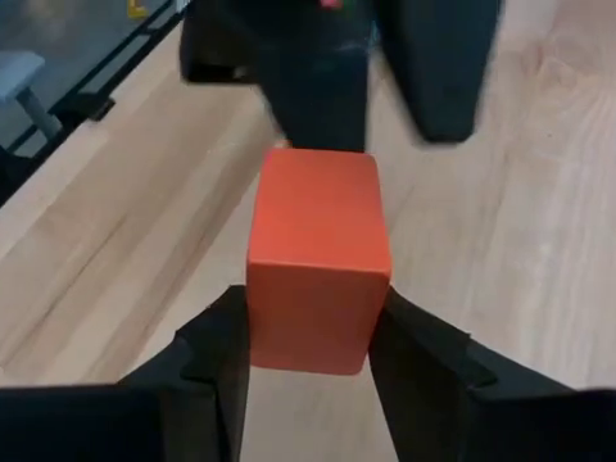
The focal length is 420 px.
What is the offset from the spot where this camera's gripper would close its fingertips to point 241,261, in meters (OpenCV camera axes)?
(-0.039, -0.002, 0.122)

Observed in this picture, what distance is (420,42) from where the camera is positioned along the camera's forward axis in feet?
0.252

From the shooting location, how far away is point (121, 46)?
2059mm

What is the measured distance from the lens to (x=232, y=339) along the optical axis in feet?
0.247

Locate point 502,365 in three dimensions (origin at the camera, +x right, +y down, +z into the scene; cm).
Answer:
(3.2, 2.2, 7.0)

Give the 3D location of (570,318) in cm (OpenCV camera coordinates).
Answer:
(11.1, 3.7, 18.5)

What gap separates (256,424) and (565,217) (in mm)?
177

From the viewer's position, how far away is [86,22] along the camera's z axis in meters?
2.313

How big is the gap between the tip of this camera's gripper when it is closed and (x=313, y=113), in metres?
0.054

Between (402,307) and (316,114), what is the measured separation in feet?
0.195

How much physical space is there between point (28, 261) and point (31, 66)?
0.476m

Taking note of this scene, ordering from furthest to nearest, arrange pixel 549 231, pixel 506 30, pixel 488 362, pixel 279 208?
pixel 506 30 → pixel 549 231 → pixel 279 208 → pixel 488 362

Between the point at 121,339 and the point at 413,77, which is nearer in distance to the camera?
the point at 413,77

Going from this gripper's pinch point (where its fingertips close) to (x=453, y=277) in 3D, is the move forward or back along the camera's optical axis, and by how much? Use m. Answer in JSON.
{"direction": "forward", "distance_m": 0.095}

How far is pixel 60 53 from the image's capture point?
2136 mm

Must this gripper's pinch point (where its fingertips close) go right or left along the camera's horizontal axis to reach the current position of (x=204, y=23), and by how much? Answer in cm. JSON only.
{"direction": "left", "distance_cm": 3.5}

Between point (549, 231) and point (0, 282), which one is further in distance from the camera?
point (0, 282)

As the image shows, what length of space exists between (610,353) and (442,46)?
0.159 m

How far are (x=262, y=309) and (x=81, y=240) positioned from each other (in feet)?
0.725

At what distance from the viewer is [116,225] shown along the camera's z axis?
265 mm

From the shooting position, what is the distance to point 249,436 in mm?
177

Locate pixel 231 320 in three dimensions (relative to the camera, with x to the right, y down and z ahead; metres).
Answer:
(-0.015, 0.018, 0.082)

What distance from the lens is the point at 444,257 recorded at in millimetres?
212

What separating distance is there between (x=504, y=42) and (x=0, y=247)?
37.9cm

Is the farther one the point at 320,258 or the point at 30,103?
the point at 30,103

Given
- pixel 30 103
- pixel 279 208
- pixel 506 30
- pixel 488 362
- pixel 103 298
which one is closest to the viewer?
pixel 488 362

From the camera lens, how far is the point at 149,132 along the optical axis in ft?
1.040
